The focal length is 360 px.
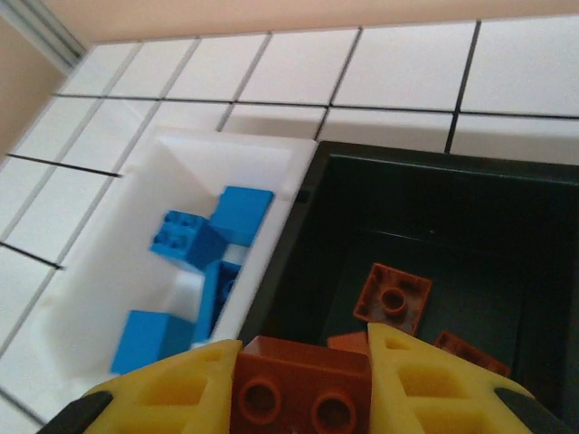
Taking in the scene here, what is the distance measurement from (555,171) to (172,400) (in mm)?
153

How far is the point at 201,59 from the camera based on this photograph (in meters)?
0.40

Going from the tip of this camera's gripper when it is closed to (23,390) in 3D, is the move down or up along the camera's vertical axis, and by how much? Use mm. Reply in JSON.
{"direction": "down", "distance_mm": 95}

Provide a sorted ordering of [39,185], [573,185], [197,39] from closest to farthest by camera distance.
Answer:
[573,185] < [39,185] < [197,39]

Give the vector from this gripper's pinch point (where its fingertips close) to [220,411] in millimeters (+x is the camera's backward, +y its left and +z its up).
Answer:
(34, 13, 3)

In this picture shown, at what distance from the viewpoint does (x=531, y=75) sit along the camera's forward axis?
0.820ft

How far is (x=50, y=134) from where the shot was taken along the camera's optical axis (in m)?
0.44

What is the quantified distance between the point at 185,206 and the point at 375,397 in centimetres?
22.1

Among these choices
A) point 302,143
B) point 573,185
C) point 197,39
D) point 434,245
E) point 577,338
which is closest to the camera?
point 577,338

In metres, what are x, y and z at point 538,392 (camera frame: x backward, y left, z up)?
(-0.128, -0.090, -0.062)

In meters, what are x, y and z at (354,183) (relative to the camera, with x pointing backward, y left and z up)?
(-0.186, -0.034, 0.019)

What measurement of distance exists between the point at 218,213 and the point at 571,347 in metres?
0.19

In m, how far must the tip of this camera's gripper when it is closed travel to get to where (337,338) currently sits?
0.09

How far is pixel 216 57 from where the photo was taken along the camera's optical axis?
0.39 metres

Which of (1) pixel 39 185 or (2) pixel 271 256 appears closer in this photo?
(2) pixel 271 256

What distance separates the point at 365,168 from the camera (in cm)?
17.3

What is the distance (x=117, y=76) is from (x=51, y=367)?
14.85 inches

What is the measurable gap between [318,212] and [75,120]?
15.52 inches

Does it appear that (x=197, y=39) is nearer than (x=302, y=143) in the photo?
No

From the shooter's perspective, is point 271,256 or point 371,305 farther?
point 371,305

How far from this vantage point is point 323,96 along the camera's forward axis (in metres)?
0.31

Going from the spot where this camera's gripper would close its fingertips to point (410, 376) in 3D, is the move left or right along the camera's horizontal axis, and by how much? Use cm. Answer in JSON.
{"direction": "right", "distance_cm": 2.2}

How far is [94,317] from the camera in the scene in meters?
0.21

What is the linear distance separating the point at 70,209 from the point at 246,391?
0.35 m

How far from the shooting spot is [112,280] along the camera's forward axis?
21.9 cm

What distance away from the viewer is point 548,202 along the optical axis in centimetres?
14.2

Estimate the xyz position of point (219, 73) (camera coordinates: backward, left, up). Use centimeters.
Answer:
(-37.6, 7.4, 15.6)
